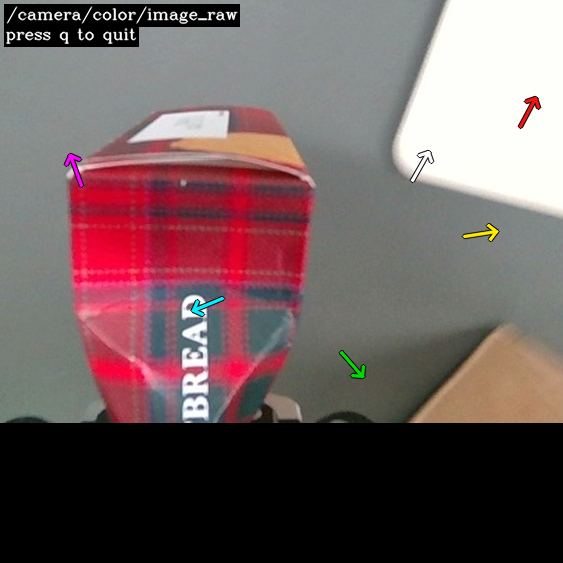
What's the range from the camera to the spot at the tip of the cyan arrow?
80 mm
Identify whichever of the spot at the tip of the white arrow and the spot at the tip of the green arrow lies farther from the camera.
the spot at the tip of the green arrow
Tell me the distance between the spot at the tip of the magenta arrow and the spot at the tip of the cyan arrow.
458 mm
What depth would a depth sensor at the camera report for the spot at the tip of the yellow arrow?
572 mm
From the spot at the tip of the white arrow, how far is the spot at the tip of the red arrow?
109 mm
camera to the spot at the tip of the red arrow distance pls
522 mm
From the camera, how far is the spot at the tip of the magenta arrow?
493 mm
